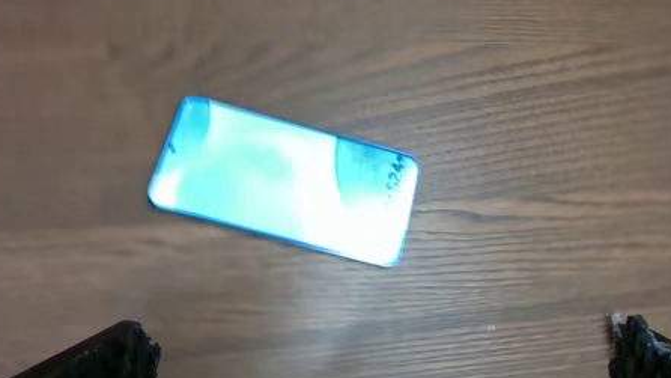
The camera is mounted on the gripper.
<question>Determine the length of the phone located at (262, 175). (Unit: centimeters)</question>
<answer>15.7 cm</answer>
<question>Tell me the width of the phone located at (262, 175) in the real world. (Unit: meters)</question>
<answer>0.073 m</answer>
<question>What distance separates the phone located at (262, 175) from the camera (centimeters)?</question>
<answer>30.4 cm</answer>
